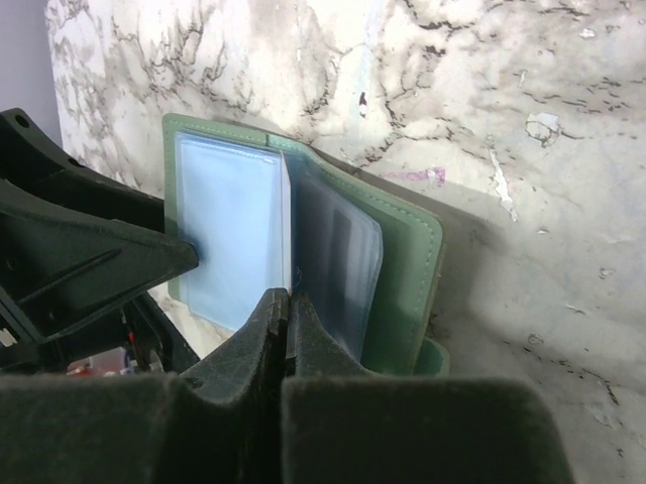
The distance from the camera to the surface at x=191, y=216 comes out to 211 mm.
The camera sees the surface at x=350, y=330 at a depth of 162 mm.
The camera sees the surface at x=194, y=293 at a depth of 230 mm.
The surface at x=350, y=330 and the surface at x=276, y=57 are 115 mm apart.
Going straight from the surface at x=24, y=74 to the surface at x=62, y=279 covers 477 mm.
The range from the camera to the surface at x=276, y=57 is 182 mm.
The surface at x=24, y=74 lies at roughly 529 mm from the camera.
